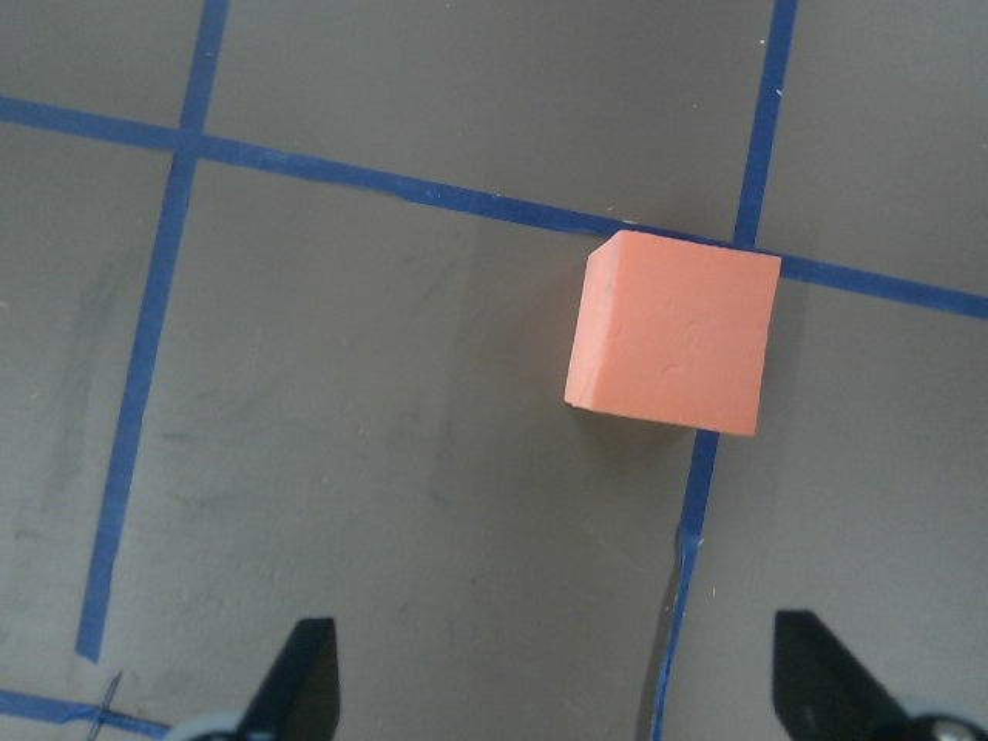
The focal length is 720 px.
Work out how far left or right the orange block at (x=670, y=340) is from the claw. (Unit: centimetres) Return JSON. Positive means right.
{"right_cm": 4.6}
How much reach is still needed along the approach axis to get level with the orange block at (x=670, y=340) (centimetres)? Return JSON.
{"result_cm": 9.1}
